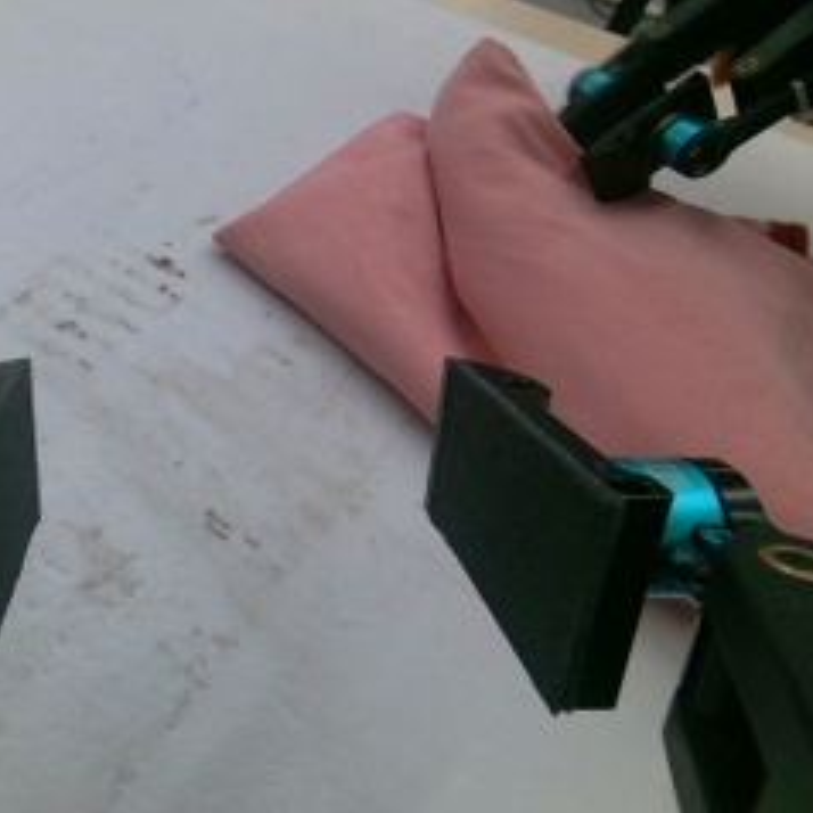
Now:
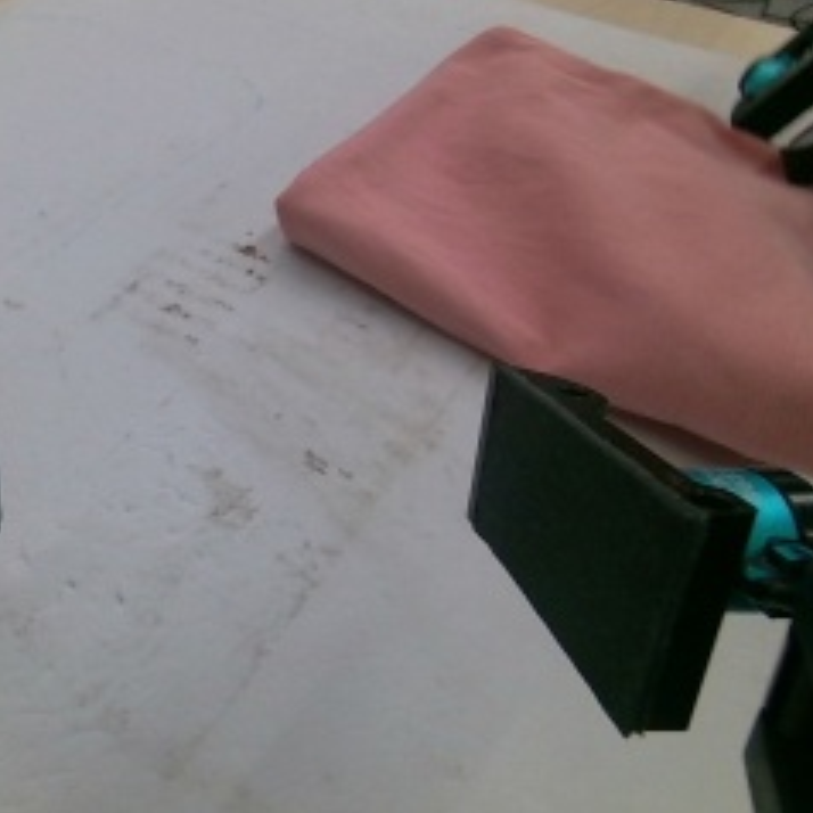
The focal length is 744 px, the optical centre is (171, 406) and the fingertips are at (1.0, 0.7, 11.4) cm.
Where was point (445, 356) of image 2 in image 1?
[378, 403]
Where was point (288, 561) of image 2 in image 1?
[171, 653]
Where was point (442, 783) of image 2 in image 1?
out of view
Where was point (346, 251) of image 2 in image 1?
[298, 275]
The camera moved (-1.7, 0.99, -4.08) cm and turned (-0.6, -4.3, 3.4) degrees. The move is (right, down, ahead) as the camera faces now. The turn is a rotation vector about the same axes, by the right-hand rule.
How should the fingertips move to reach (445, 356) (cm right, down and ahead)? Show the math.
In image 1: (378, 403)
Lens distortion: small
Without the rotation = (378, 403) rotated by (0.6, 4.3, -3.4) degrees = (439, 381)
Disparity in y = 381 - 356 = 25 px
Pixels from centre = 381 - 406 = -25 px
Depth = (focal length × move down - pixels from centre × move ahead) / disparity = (744 × 0.99 - (-25) × (-4.08)) / 25 = (736.56 - 102) / 25 = 634.56 / 25 = 25.4 cm
Right of the camera = (x - centre x) × depth / focal length = (445 - 171) × 25.4 / 744 = 9.4 cm
Down from the camera = (y - centre y) × depth / focal length = (356 - 406) × 25.4 / 744 = -1.7 cm
Offset = (right, down, depth) - fingertips = (9.4, -1.7, 25.4) - (1.0, 0.7, 11.4) = (8.4, -2.4, 14.0) cm
Between the fingers? no
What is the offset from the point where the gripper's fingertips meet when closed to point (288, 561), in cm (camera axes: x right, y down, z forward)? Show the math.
In image 1: (171, 653)
Lens distortion: small
Without the rotation = (171, 653) rotated by (0.6, 4.3, -3.4) degrees = (241, 643)
Disparity in y = 643 - 561 = 82 px
Pixels from centre = 643 - 406 = 237 px
Depth = (focal length × move down - pixels from centre × move ahead) / disparity = (744 × 0.99 - 237 × (-4.08)) / 82 = (736.56 - (-966.96)) / 82 = 1703.52 / 82 = 20.8 cm
Right of the camera = (x - centre x) × depth / focal length = (288 - 171) × 20.8 / 744 = 3.3 cm
Down from the camera = (y - centre y) × depth / focal length = (561 - 406) × 20.8 / 744 = 4.3 cm
Offset = (right, down, depth) - fingertips = (3.3, 4.3, 20.8) - (1.0, 0.7, 11.4) = (2.3, 3.6, 9.4) cm
Between the fingers? no
